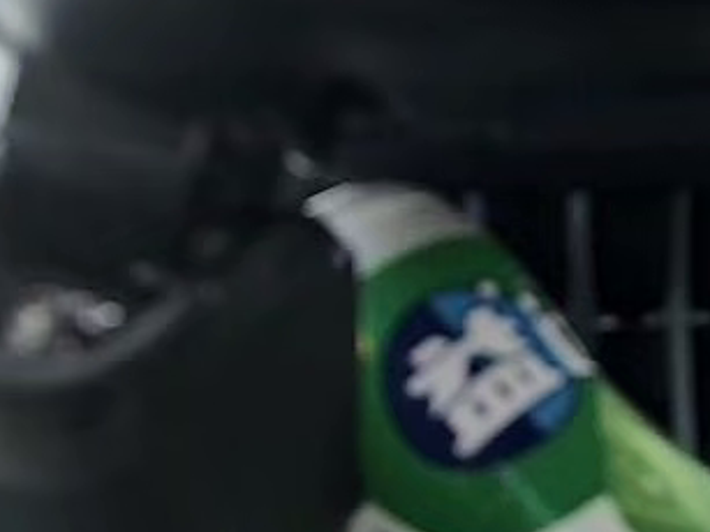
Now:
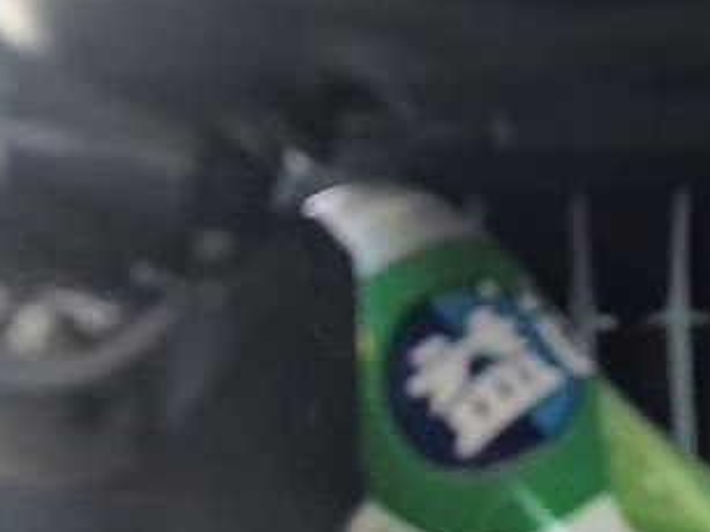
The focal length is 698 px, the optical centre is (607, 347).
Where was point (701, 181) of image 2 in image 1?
on the gripper
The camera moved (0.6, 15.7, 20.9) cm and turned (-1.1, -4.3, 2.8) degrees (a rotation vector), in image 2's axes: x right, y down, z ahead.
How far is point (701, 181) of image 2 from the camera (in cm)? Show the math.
In image 1: it moves with the camera, so can't triangulate
Depth ≈ 7.3 cm
